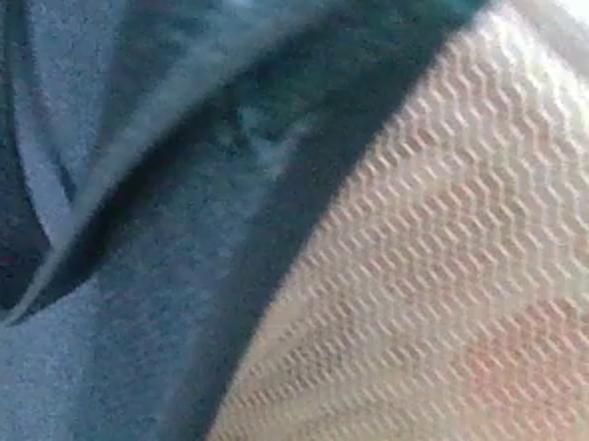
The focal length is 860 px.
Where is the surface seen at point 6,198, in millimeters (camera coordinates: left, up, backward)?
(38, 3, -108)

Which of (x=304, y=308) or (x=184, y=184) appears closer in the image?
(x=184, y=184)

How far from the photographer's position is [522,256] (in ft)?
0.348

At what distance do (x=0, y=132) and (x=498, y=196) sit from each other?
0.200 ft

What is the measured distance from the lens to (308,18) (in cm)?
8.4

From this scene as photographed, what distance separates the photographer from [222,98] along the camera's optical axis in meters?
0.087

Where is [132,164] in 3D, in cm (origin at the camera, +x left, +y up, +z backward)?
(1.8, 0.6, -9.2)

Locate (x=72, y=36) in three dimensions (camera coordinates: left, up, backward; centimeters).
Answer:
(2.8, 2.3, -10.6)

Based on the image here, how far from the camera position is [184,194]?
89 mm

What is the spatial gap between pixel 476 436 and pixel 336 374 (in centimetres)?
1.8

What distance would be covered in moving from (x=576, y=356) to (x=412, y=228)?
23 mm

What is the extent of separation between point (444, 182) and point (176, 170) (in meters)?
0.034

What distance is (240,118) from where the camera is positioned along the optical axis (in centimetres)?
8.6

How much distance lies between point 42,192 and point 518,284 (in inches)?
2.32

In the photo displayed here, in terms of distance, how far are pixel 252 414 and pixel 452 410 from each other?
0.028 meters

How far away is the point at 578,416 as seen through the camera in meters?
0.107

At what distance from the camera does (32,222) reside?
10.9 centimetres

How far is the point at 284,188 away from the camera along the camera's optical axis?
8.6 cm

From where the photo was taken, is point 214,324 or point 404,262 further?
point 404,262

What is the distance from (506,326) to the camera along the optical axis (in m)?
0.109

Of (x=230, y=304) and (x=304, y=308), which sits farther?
(x=304, y=308)
